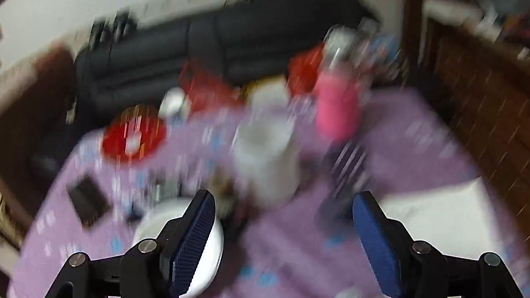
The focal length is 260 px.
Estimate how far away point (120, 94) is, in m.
1.253
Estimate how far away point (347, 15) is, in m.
1.279
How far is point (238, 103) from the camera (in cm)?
92.5
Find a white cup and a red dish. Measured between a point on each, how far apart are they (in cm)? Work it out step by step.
White cup: pixel (264, 146), depth ≈ 34.5 cm
Red dish: pixel (137, 132), depth ≈ 56.1 cm
Offset across the image ≈ 32.8 cm
Depth offset = 56.1 - 34.5 = 21.6 cm
Total distance = √(offset across the image² + depth offset²) = √(32.8² + 21.6²) = 39.3 cm
